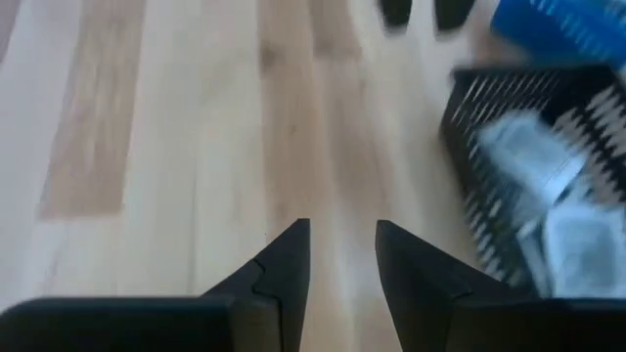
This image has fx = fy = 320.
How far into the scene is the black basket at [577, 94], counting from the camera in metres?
0.213
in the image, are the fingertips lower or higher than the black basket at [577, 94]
lower
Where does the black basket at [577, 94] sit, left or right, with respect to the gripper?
right
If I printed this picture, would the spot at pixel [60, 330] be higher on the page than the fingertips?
no
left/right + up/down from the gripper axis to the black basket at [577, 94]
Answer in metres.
right 0.168 and up 0.033
